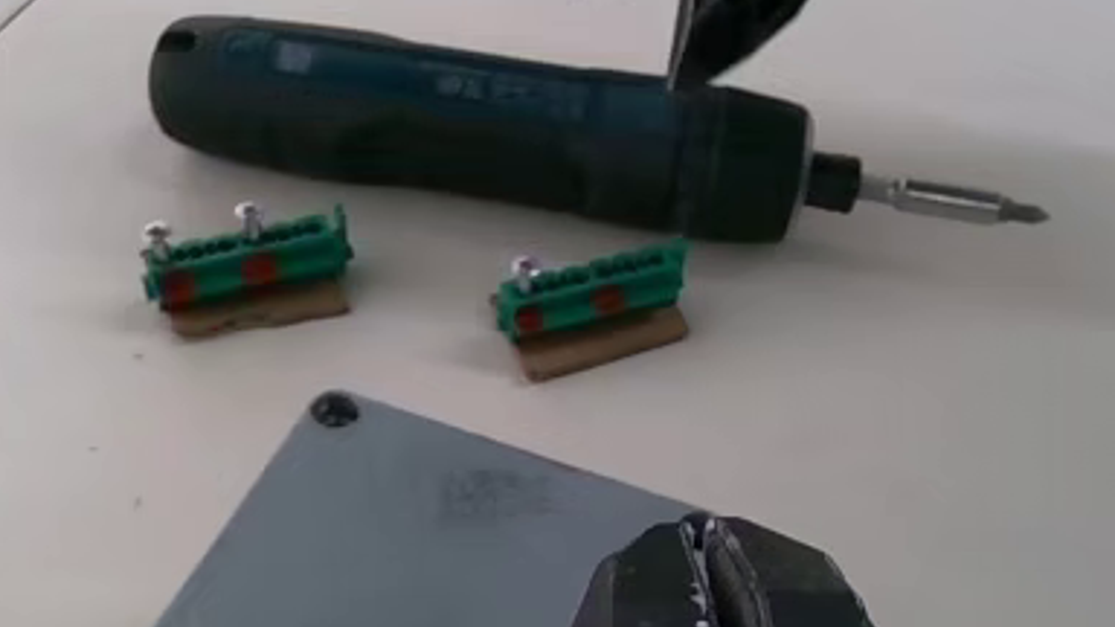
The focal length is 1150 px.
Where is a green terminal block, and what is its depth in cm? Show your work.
Location: (547, 297)
Edges: (497, 310), (683, 274)
Size in the image = √((683 − 497)² + (310 − 274)²) = 189 px
Real size ≈ 4.6 cm
Distance = focal length × real size / size in the image = 1150 × 4.6 / 189 = 28.0 cm
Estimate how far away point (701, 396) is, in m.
0.272
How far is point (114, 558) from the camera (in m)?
0.222
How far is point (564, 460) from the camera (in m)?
0.256
